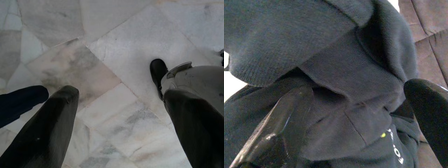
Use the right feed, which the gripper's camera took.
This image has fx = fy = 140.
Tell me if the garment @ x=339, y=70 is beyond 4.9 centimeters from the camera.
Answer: Yes.
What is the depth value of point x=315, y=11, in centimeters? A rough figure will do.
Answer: 7 centimeters.
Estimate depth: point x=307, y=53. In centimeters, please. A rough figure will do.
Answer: 8 centimeters.
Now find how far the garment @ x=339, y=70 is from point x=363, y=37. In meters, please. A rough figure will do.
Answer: 0.03 meters.
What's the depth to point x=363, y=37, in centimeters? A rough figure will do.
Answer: 10 centimeters.
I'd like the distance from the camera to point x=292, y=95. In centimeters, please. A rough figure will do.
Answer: 7 centimeters.
